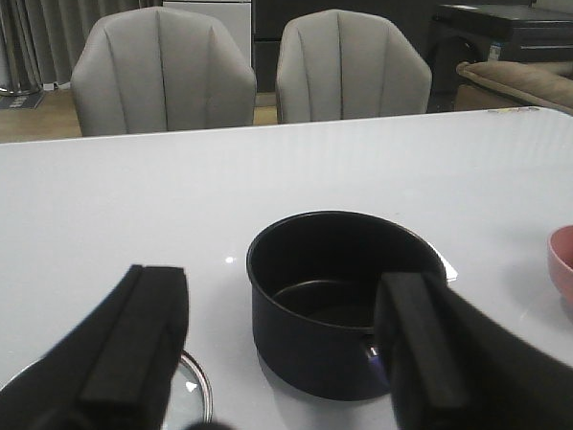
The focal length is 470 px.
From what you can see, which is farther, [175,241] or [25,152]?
[25,152]

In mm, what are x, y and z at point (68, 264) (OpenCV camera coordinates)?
(-247, 56, 538)

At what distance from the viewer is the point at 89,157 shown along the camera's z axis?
2.585 ft

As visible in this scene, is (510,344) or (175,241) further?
(175,241)

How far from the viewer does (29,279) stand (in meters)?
0.52

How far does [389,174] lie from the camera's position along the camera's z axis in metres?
0.77

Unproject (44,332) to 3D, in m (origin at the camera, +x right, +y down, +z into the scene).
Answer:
(-0.226, 0.110, 0.448)

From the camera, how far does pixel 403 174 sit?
771 mm

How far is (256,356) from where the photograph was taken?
42.9 cm

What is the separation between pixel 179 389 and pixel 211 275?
148 mm

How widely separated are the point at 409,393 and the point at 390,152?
31.09 inches

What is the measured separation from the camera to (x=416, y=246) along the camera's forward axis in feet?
1.42

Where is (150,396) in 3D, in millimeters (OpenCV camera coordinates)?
(-24, 31, 84)

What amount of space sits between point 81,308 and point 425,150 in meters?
0.64

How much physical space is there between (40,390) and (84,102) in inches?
48.42

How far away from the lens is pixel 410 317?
98 mm

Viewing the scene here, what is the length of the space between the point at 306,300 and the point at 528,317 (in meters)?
0.22

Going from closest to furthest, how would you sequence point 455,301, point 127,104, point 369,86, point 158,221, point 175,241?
point 455,301 < point 175,241 < point 158,221 < point 127,104 < point 369,86

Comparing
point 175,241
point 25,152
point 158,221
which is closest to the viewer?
point 175,241

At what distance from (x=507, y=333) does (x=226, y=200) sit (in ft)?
1.99

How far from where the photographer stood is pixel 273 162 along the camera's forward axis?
0.80 meters

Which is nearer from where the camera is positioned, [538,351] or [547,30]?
[538,351]

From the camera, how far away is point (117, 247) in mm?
569
